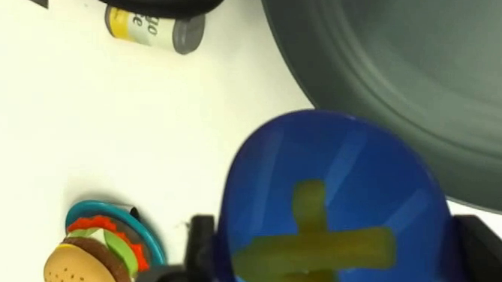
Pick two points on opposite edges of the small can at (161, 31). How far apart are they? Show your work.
Physical size ≈ 5.6 cm
Endpoints: (107, 26), (202, 35)
Size in the image = √((202 - 107)² + (35 - 26)²) = 95 px
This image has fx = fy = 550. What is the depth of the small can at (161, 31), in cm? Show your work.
Depth = focal length · physical size / size in the image = 550 · 5.6 / 95 = 32.4 cm
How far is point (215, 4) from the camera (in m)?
0.29
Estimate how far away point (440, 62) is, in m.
0.27
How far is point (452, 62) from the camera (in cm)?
26.6
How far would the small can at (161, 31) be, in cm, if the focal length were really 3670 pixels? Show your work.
Depth = focal length · physical size / size in the image = 3670 · 5.6 / 95 = 216.3 cm
